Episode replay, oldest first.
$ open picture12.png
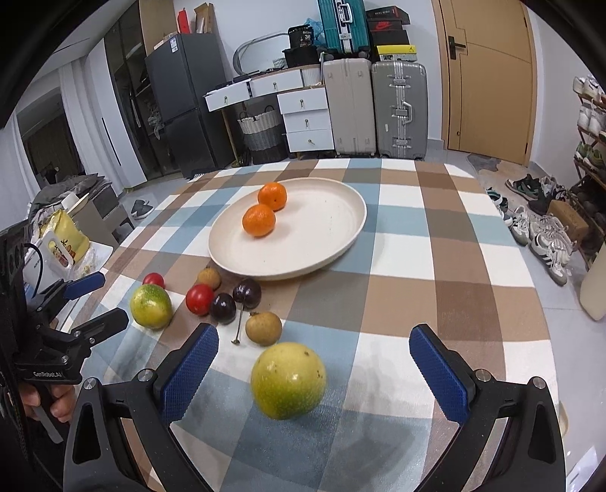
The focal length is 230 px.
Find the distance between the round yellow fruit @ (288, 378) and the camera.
approximately 11.6 cm
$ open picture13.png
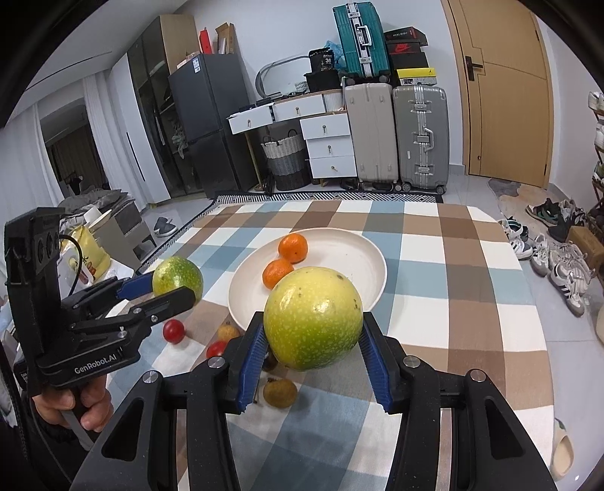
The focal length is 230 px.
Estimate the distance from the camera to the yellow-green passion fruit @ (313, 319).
approximately 8.8 cm
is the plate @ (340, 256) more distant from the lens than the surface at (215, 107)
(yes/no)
no
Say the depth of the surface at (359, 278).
approximately 28.0 cm
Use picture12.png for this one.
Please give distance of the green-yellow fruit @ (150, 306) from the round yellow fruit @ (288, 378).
approximately 16.0 cm
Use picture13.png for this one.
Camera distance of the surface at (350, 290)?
approximately 10.1 cm
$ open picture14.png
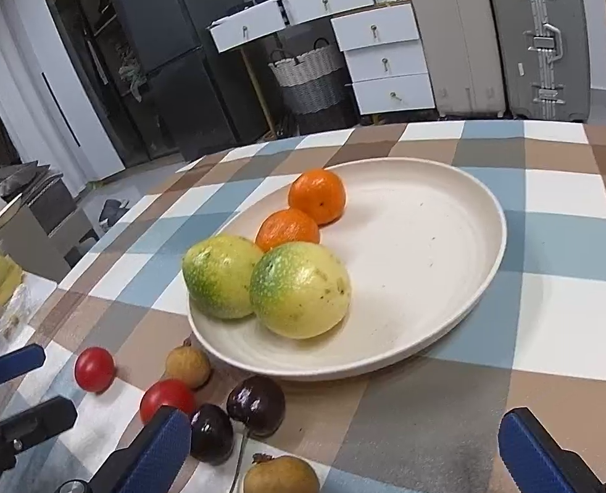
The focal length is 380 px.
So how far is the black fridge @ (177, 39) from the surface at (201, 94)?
approximately 35.7 cm
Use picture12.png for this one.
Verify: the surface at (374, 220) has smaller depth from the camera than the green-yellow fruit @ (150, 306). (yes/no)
no
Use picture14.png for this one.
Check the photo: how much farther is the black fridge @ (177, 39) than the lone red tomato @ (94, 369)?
approximately 151.4 cm
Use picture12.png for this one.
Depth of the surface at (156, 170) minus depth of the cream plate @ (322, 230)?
approximately 184.6 cm
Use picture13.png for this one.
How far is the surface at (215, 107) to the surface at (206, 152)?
approximately 46.0 cm
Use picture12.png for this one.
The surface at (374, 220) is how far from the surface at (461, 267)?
approximately 12.1 cm
